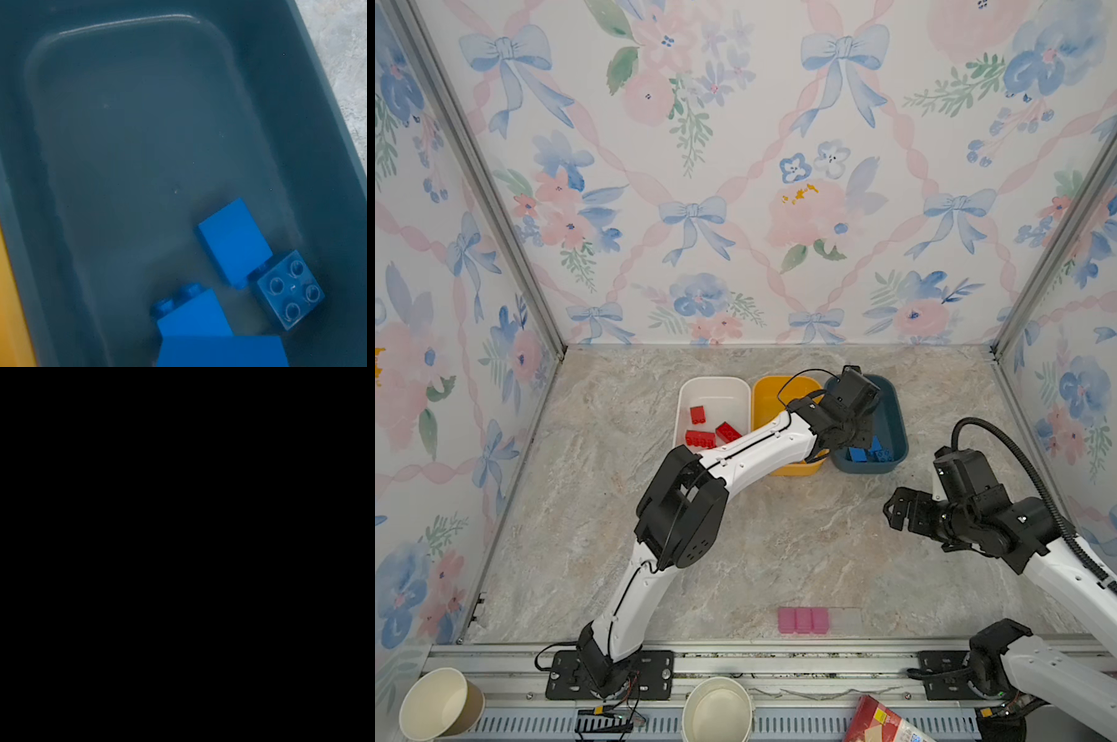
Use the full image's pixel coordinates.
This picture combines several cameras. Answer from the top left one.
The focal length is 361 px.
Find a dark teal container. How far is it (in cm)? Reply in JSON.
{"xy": [324, 86], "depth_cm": 19.3}
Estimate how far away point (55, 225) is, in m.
0.191
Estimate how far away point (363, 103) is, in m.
0.286
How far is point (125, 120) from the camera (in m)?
0.222
